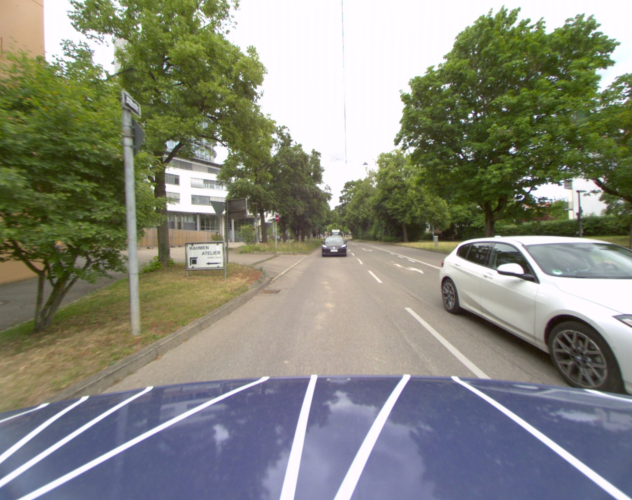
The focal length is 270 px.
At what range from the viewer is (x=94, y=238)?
12.9ft

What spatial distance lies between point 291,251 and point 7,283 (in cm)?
1514

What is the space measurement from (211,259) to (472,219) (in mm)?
43076

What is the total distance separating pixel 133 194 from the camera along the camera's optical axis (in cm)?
392

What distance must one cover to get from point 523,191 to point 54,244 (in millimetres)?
19656

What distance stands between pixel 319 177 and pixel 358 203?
26993 millimetres

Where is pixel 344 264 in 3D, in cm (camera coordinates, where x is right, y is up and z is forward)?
(161, -81, 1555)

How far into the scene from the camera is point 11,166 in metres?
3.27

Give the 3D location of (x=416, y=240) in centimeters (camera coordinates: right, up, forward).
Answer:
(1513, 148, 4146)

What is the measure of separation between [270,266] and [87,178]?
11.1 meters

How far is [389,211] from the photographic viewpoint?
118ft

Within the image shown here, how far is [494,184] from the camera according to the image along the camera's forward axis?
14.5 m

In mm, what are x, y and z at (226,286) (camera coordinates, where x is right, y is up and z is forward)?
(-2554, -1039, 7902)

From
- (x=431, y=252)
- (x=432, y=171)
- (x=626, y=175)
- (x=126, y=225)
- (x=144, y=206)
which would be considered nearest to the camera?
(x=126, y=225)

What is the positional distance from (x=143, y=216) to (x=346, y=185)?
7298 cm

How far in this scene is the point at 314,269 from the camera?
13515 millimetres

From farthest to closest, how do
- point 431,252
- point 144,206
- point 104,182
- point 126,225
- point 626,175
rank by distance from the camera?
point 431,252 > point 626,175 > point 144,206 > point 104,182 > point 126,225

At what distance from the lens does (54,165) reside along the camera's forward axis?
11.5 feet

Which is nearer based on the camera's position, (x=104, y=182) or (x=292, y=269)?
(x=104, y=182)

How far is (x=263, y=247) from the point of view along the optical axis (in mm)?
21172

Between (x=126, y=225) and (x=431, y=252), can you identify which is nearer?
(x=126, y=225)

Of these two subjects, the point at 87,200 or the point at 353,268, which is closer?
the point at 87,200

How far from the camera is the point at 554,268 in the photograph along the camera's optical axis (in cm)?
443
